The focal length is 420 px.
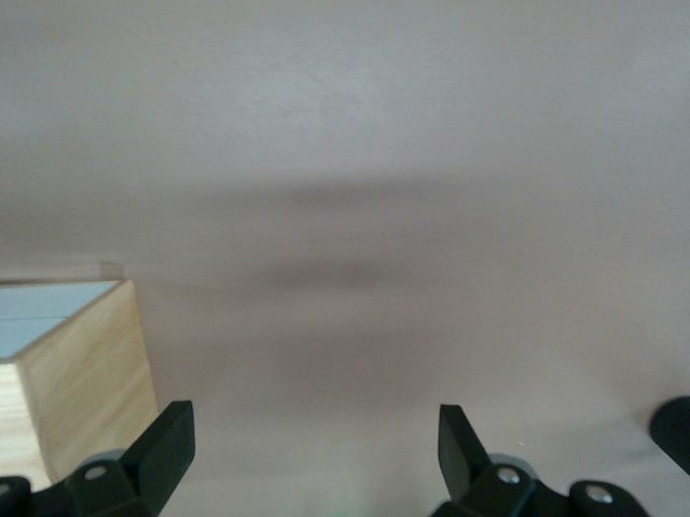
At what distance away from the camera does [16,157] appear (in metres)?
0.472

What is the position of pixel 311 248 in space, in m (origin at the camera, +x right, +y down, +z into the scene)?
(-0.046, -0.015, 0.522)

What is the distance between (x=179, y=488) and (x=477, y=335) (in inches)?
19.40

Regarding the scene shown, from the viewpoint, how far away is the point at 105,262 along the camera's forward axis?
1.681 feet

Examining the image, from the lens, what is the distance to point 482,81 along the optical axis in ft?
1.562

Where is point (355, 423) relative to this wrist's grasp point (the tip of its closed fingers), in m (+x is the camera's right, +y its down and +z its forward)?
(0.022, 0.176, 0.436)

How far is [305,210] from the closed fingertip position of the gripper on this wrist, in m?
0.367

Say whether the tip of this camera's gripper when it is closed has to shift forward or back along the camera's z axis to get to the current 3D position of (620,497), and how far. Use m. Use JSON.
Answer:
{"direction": "back", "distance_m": 0.071}

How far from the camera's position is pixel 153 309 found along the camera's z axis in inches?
21.01

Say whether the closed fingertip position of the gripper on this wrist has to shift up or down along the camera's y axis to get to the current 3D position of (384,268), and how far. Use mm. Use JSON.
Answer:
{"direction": "up", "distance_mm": 49}

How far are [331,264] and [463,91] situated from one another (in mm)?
257

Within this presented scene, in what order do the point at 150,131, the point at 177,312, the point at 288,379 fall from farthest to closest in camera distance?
the point at 288,379 → the point at 177,312 → the point at 150,131

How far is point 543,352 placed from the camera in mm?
583

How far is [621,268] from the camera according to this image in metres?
0.552

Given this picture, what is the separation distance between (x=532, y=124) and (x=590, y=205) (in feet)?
0.431

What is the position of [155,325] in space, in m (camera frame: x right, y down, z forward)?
(-0.250, 0.086, 0.540)

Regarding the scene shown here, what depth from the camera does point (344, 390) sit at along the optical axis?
58.3cm

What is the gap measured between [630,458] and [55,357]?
31.01 inches

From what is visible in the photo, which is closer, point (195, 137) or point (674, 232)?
point (195, 137)

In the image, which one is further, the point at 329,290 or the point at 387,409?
the point at 387,409

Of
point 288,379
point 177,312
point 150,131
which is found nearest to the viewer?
point 150,131

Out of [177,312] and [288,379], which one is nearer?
[177,312]

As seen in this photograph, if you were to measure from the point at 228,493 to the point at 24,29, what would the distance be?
2.119 feet

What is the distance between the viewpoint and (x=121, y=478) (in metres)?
0.103

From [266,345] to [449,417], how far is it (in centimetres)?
44.7

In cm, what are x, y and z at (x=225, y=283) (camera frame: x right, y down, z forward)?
(-15.5, 3.0, 52.9)

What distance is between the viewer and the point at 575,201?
0.523m
